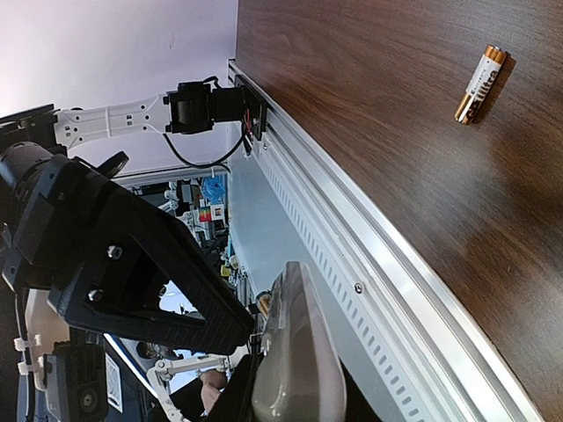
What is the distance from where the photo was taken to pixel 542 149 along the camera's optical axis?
95mm

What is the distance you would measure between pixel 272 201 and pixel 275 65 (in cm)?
20.8

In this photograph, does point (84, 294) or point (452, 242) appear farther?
point (452, 242)

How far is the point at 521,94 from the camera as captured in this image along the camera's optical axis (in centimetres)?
9.9

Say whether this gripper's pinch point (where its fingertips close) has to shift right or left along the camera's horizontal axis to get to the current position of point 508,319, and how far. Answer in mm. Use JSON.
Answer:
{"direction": "right", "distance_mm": 115}

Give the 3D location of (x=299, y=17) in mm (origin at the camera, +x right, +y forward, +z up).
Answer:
(16, 287, 215)

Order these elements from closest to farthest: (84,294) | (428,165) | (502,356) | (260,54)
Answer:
(84,294) → (502,356) → (428,165) → (260,54)

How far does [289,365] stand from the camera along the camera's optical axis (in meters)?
0.069

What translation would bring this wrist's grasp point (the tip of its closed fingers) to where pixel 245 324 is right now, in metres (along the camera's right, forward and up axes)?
(-0.017, 0.014, 0.011)

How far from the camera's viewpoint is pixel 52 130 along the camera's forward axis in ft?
1.154

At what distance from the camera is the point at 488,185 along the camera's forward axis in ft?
0.416

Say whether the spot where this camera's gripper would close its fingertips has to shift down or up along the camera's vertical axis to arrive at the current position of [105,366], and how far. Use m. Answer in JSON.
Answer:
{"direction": "down", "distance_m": 0.037}

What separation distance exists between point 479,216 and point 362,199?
0.112 m

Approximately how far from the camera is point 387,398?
0.749 ft

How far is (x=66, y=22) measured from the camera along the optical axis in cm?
44.0

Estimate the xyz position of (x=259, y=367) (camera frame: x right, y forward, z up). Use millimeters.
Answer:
(-8, 77, -45)

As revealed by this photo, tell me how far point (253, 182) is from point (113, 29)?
18.66 inches

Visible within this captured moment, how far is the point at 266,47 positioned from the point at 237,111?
132mm

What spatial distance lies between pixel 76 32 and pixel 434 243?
0.752 meters

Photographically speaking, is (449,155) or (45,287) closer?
(45,287)

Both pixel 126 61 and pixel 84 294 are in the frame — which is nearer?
pixel 84 294

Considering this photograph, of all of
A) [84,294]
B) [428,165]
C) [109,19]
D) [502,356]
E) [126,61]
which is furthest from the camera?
[126,61]

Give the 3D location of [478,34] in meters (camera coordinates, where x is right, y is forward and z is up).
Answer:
(0.097, 0.110, 0.088)

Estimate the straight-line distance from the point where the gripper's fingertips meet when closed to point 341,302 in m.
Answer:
0.216

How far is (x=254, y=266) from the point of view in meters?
0.670

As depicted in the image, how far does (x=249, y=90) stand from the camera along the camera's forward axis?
47.7cm

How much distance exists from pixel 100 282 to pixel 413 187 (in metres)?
0.183
